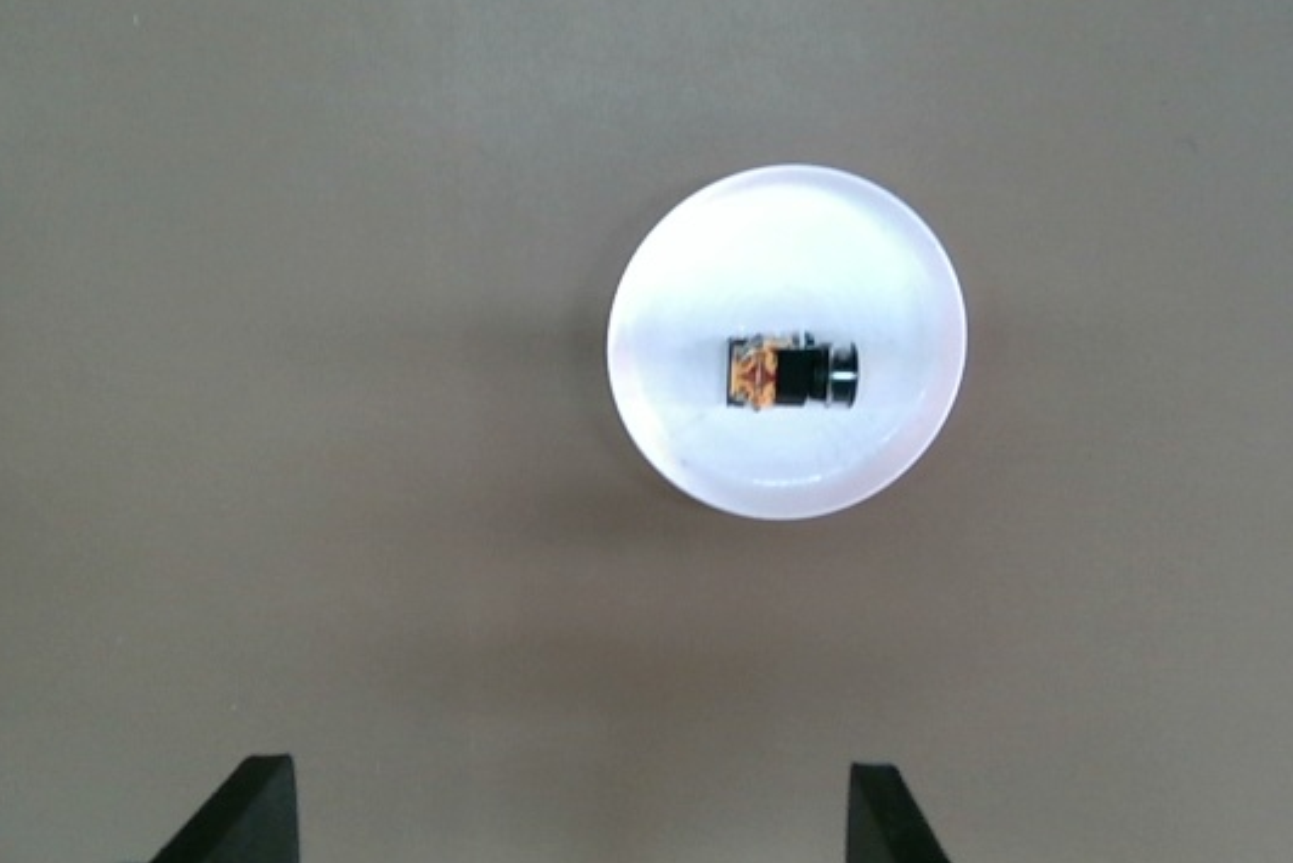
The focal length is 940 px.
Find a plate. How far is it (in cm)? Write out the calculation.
Location: (778, 251)
Endpoints: (608, 342), (966, 342)
Apparent size = 966 - 608 = 358 px
Physical size ≈ 18.3 cm
Distance = focal length · physical size / apparent size = 940 · 18.3 / 358 = 48.1 cm
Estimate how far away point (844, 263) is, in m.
0.485
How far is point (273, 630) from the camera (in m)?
0.549
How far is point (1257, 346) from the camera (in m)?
0.494
